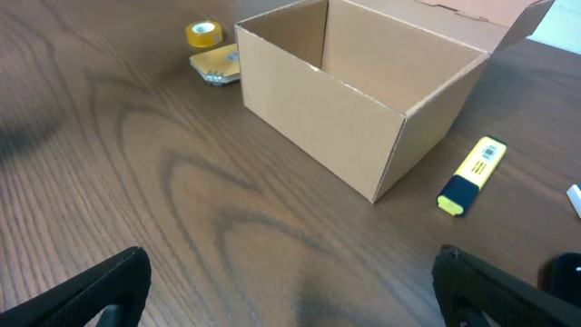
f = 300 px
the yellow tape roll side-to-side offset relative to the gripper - Left: 13.4 centimetres
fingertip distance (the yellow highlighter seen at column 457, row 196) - 21.6 centimetres
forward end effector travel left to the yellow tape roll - 42.3 centimetres
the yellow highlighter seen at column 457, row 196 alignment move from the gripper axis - Right: 14.5 centimetres, down: 6.1 centimetres
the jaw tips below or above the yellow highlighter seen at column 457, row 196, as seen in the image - Below
